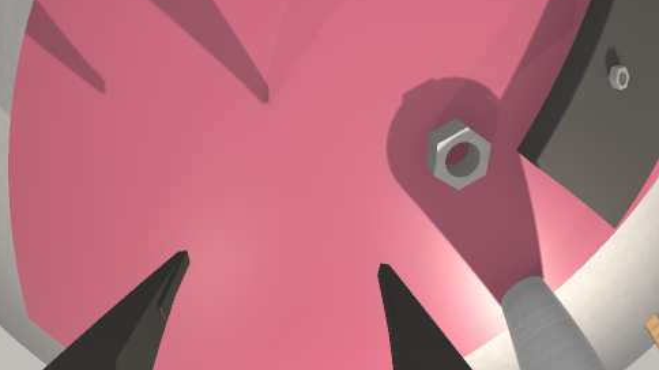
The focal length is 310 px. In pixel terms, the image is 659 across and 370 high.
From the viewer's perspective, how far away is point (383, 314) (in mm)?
242

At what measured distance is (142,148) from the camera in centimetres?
17.5

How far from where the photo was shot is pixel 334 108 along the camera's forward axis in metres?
0.163

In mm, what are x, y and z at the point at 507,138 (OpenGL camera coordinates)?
(110, 28, -168)

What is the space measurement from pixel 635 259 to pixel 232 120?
2.060 metres

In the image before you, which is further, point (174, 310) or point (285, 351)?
point (285, 351)

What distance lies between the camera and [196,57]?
14.9cm

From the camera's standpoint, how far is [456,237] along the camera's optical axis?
7.97 inches

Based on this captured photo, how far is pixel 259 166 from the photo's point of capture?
180 mm

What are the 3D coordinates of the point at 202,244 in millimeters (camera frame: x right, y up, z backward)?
(-93, -44, -210)

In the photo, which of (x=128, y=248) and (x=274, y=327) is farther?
(x=274, y=327)

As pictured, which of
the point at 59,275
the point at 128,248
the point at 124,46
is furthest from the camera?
the point at 59,275

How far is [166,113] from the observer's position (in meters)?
0.164

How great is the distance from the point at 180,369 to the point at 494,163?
1.345 ft

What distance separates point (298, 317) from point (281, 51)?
20.6 centimetres

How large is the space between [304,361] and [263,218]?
0.593 feet

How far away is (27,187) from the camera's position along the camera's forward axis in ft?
0.632
